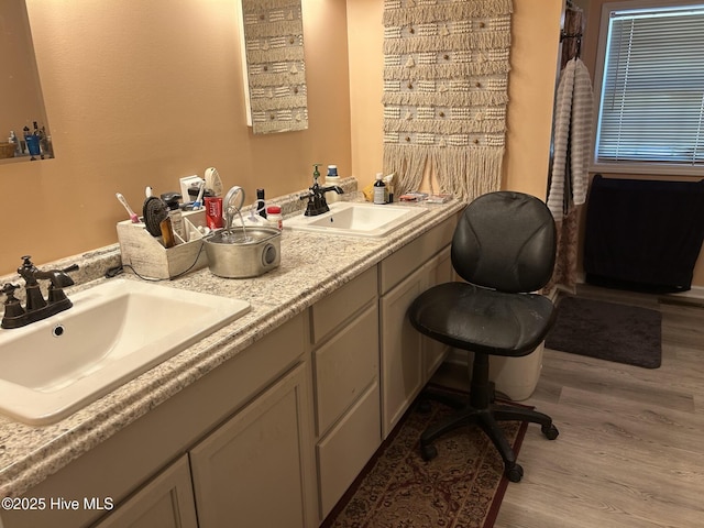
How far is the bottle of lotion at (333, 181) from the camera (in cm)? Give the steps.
Edges: (332, 164), (332, 203)
Real size parallel to the image plane ≈ 18.6 cm
Size in pixels = 203 - 164 = 39 px
Focal length ≈ 550 px
Distance from the camera = focal length × real size / size in pixels = 550 × 18.6 / 39 = 262.3 cm
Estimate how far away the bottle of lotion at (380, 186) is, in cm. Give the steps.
Edges: (380, 172), (380, 204)
Real size parallel to the image plane ≈ 15.5 cm
Size in pixels = 204 - 172 = 32 px
Distance from the camera = focal length × real size / size in pixels = 550 × 15.5 / 32 = 266.4 cm
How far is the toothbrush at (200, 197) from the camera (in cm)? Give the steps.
Edges: (202, 181), (198, 209)
Real size parallel to the image plane ≈ 9.4 cm
Size in pixels = √((202 - 198)² + (209 - 181)²) = 28 px
Distance from the camera = focal length × real size / size in pixels = 550 × 9.4 / 28 = 184.6 cm
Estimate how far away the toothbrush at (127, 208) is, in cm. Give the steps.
Edges: (116, 193), (138, 223)
Real size parallel to the image plane ≈ 11.2 cm
Size in pixels = √((138 - 116)² + (223 - 193)²) = 37 px
Distance from the camera = focal length × real size / size in pixels = 550 × 11.2 / 37 = 166.5 cm
